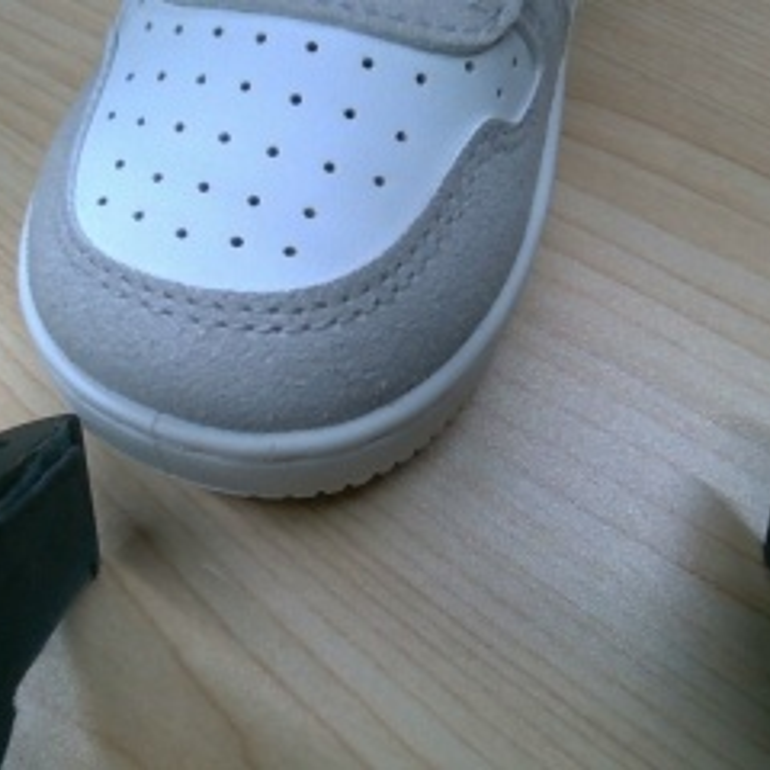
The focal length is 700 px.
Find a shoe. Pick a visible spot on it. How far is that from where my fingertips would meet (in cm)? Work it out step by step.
Where the fingertips would meet: pixel (425, 438), depth ≈ 11.2 cm
Shoe: pixel (290, 206), depth ≈ 8.4 cm
Forward = object depth - fingertip depth = 8.4 - 11.2 = -2.8 cm
Right of the fingertips ≈ -1.9 cm
Down from the fingertips ≈ -3.0 cm
Straight-line distance = sqrt(forward^2 + right^2 + down^2) = sqrt((-2.8)^2 + (-1.9)^2 + (-3.0)^2) = 4.5 cm
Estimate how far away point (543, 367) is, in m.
0.117
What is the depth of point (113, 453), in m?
0.110
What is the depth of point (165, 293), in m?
0.082
